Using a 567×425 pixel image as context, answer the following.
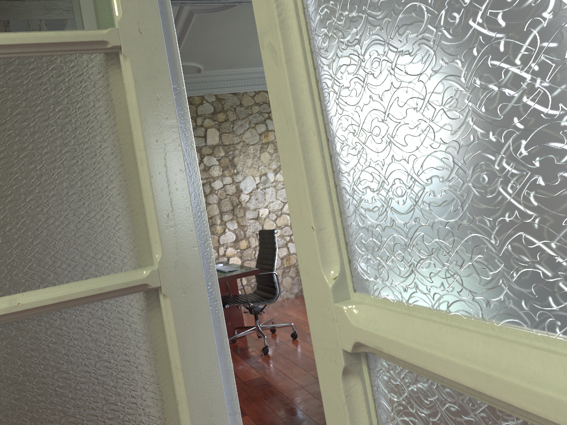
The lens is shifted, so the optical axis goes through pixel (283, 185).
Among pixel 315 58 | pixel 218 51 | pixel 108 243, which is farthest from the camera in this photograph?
pixel 218 51

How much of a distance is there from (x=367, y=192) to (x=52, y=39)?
73 centimetres

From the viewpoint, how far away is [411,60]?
0.80 feet

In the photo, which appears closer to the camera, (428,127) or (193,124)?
(428,127)

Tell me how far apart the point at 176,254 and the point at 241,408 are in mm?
2621

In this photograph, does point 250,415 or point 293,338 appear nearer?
point 250,415

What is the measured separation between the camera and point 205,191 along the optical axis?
6.18m

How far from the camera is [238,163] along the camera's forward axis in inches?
250

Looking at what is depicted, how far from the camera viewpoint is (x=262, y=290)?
4.67m

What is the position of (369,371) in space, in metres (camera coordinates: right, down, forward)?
(0.06, 0.13, 0.34)

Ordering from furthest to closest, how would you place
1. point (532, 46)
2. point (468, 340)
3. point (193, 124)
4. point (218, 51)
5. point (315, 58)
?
point (193, 124) → point (218, 51) → point (315, 58) → point (468, 340) → point (532, 46)

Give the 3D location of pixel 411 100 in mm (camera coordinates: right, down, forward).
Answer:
(65, -43, 249)

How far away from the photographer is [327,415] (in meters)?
0.38

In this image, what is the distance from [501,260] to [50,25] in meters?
0.86

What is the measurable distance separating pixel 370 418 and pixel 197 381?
592 mm

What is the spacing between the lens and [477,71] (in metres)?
0.21

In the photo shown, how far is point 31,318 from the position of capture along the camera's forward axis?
31.3 inches

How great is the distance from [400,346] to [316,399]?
10.1 ft

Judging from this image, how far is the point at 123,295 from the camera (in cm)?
85

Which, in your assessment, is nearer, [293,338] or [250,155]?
[293,338]

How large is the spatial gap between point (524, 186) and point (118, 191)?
2.53ft

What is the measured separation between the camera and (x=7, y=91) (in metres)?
0.81

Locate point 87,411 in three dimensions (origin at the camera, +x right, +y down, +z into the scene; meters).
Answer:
(-0.32, 0.38, 0.81)
